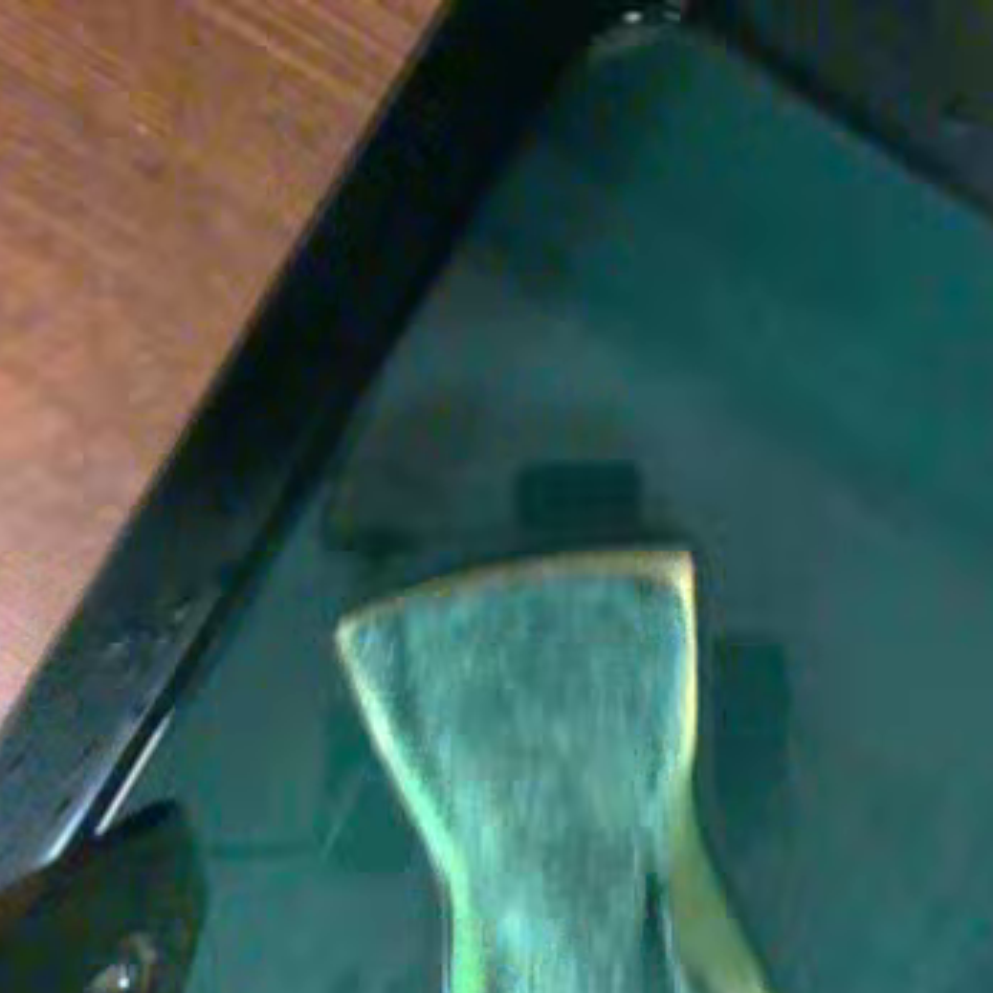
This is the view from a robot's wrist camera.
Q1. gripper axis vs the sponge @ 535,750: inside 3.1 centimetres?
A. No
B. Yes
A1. B

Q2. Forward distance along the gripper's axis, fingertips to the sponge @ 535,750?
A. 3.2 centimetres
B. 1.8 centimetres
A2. A

